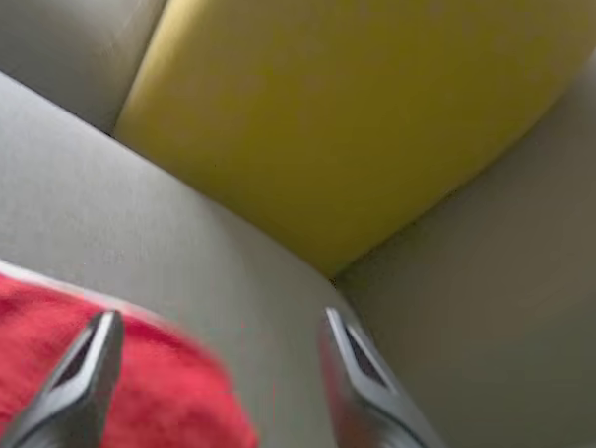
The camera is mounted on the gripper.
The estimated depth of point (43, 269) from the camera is 28 centimeters.
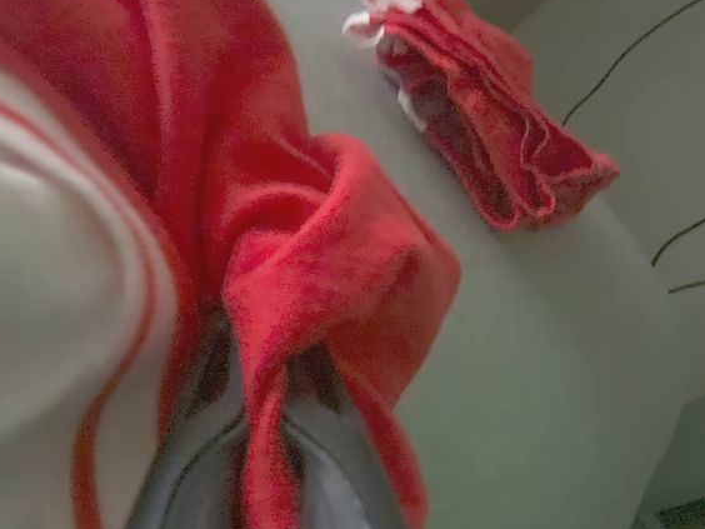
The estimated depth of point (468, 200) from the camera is 35 centimeters.
